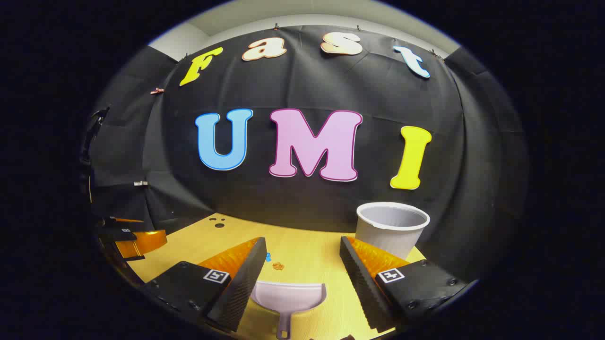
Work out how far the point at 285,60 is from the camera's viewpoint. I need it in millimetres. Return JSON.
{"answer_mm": 499}
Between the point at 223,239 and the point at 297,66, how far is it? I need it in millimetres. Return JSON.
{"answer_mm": 921}
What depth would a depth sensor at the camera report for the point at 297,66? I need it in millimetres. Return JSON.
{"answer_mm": 511}
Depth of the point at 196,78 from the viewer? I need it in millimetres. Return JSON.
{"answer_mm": 503}
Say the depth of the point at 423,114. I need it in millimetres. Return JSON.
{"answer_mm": 464}
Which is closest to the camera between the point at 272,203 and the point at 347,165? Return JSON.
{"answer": "point at 347,165"}
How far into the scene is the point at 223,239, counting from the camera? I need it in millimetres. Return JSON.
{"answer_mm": 528}
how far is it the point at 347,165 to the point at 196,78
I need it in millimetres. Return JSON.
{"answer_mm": 944}
